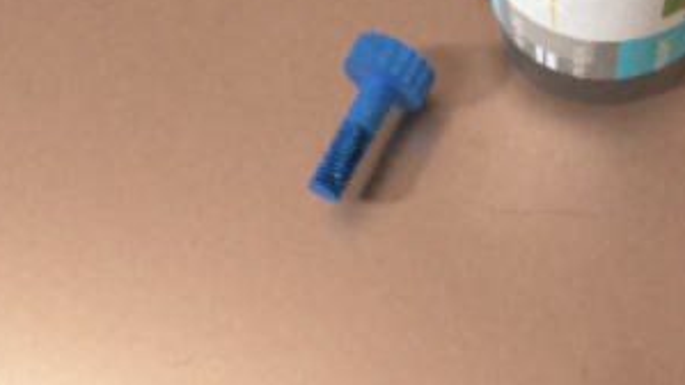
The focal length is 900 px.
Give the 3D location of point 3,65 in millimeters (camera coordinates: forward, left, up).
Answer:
(295, 103, 39)

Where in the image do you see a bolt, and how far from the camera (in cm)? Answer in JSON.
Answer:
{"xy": [381, 85], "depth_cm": 24.4}

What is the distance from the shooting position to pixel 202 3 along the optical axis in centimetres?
28.8

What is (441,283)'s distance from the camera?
0.237 m

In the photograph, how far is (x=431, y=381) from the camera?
0.747 ft

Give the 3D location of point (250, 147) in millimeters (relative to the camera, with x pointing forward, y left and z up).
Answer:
(265, 26, 13)

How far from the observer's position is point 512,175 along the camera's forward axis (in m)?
0.244

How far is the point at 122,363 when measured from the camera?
0.248 m

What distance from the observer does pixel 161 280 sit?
0.837 ft

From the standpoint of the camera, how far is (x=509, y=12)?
0.232 m

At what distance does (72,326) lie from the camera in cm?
25.6
